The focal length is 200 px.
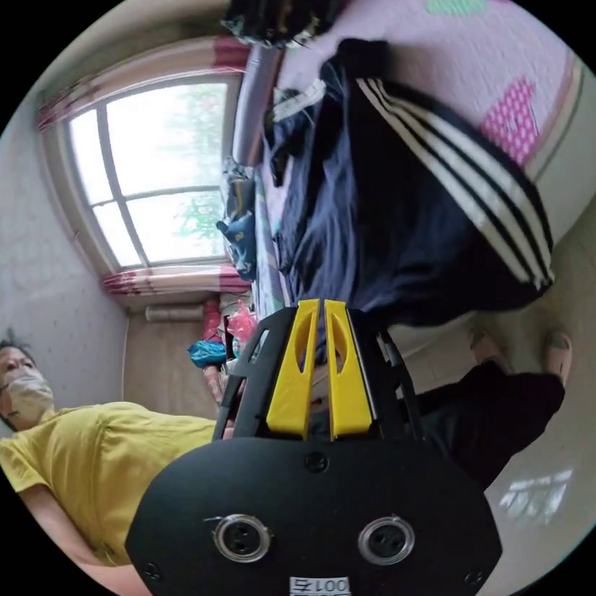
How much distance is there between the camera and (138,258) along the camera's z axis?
263.2 centimetres

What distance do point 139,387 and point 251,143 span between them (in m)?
3.750

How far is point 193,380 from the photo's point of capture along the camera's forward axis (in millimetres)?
2918

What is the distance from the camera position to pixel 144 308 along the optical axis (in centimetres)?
324.6

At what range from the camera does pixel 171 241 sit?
2.614 metres

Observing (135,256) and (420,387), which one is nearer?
(420,387)

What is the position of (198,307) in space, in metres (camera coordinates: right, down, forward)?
(-1.765, 0.161, 3.400)

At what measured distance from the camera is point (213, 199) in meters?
2.281

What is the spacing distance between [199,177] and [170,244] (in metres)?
1.150

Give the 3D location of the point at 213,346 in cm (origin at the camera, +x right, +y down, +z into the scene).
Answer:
(-121.8, 67.9, 273.2)

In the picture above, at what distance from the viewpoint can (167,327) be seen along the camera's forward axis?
3346 millimetres

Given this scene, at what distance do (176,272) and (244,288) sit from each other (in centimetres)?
108.5

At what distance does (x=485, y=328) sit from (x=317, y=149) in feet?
3.205

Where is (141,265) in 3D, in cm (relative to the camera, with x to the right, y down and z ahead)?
(-251.3, -52.4, 272.7)

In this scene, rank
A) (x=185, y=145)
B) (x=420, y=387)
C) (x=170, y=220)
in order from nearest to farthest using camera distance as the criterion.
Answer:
(x=420, y=387)
(x=185, y=145)
(x=170, y=220)

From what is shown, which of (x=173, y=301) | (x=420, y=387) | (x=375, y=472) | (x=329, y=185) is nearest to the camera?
(x=375, y=472)

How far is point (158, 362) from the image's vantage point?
2962 mm

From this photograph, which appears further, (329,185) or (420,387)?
(420,387)

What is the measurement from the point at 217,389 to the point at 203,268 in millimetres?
1721

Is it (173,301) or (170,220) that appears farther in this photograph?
(173,301)

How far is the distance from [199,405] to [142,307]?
207.8 cm

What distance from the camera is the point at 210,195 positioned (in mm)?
2219

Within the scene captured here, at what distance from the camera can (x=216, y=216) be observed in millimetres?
2506
